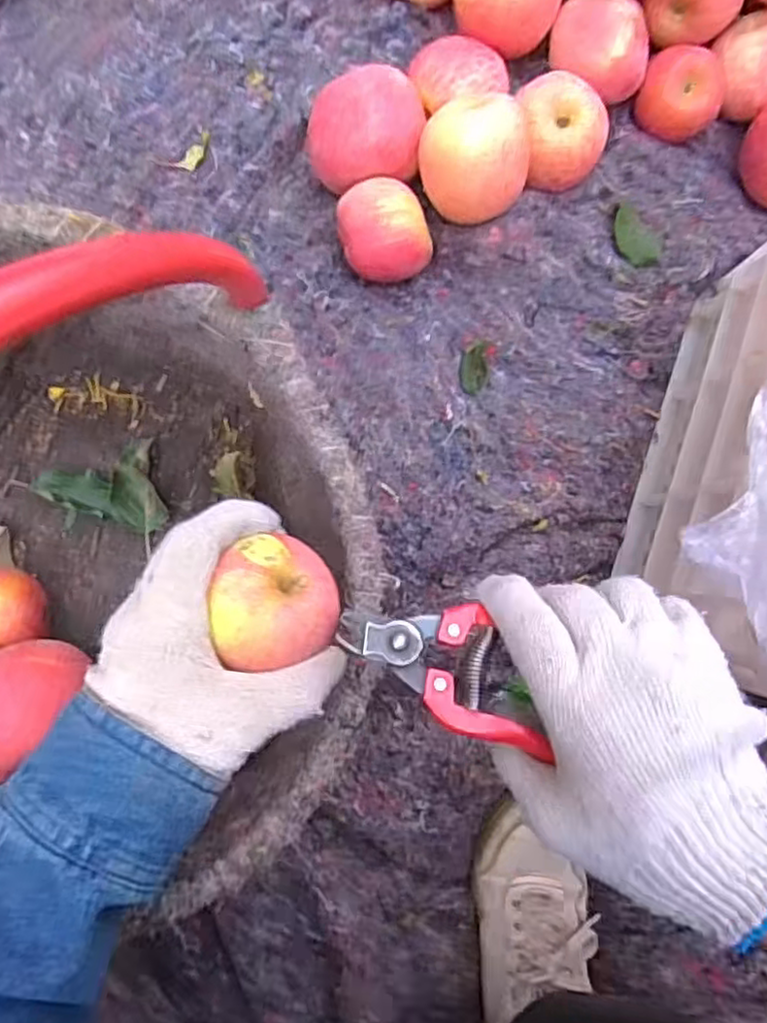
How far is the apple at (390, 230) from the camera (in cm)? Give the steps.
Endpoints: (383, 177), (383, 284)
Real size: about 8.5 cm
Size in pixels = 284 - 177 = 107 px
Focal length: about 670 px
Distance from the camera = focal length * real size / size in pixels = 670 * 8.5 / 107 = 53.2 cm
